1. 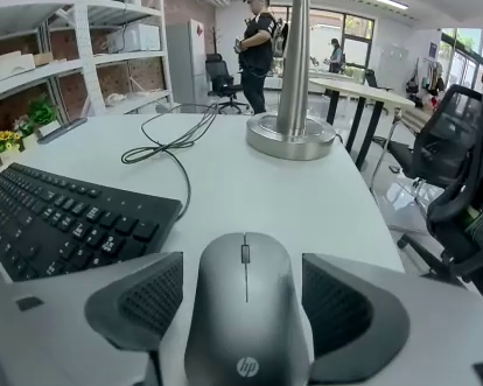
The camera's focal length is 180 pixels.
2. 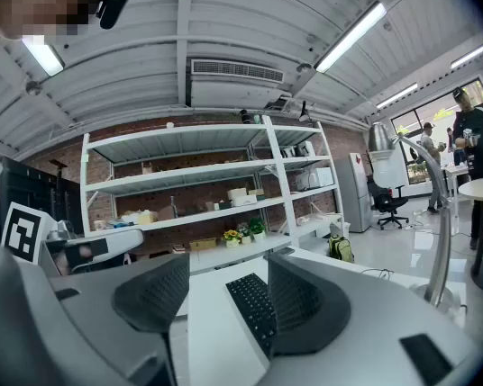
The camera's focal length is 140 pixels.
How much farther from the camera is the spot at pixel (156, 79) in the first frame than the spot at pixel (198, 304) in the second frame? 187.4 cm
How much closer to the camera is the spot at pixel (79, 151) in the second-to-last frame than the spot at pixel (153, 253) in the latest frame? 106.6 cm
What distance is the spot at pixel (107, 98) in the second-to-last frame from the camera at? 116.6 cm
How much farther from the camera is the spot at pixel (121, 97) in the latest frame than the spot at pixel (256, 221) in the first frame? 114.8 cm
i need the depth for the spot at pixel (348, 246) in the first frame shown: 14.9 cm
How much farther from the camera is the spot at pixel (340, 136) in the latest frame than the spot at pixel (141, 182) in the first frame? 308.0 cm
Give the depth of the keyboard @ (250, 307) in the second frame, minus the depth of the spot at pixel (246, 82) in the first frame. -150.9 cm
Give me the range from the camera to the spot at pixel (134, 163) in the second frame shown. 150.0 cm
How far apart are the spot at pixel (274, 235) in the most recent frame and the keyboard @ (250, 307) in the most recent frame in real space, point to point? 134.4 cm
